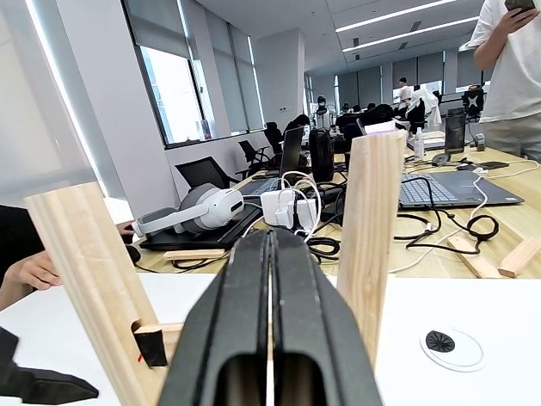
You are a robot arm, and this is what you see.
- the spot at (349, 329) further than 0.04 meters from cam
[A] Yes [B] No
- A
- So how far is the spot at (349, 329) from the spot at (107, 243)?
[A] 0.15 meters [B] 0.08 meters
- A
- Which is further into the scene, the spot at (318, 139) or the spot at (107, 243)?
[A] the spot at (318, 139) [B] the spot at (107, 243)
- A
